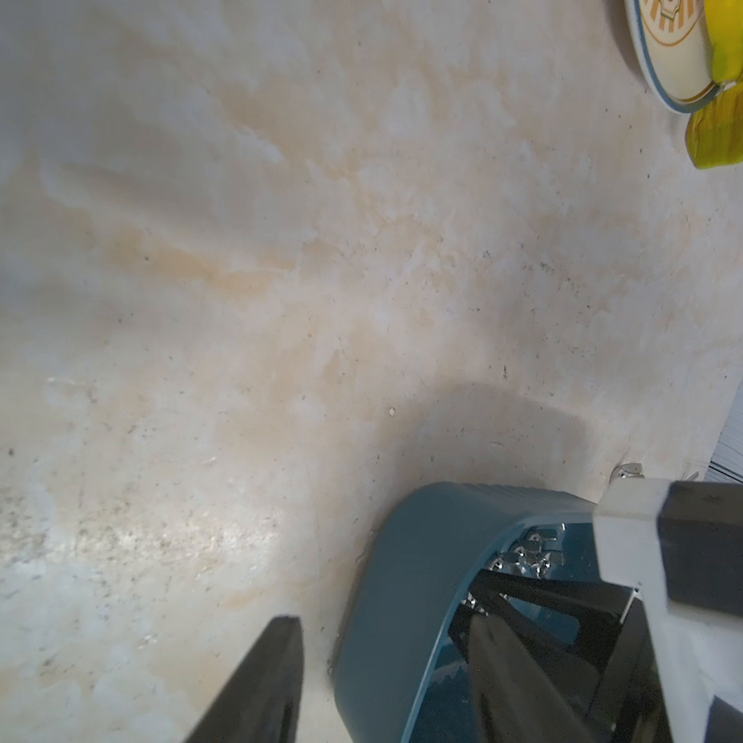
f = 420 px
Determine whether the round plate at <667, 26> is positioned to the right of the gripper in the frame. Yes
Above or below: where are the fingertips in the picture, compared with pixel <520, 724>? Above
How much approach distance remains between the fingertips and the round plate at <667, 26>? 252 mm
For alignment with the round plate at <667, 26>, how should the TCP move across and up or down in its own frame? Right by 178 mm; up by 156 mm
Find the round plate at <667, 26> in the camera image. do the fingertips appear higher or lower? Lower
